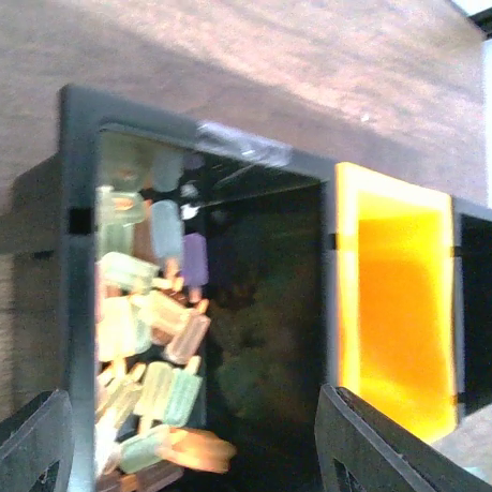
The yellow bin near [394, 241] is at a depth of 0.26 m.
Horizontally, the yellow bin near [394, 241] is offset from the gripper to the right.
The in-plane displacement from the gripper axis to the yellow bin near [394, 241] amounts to 0.12 m to the right and 0.03 m down.
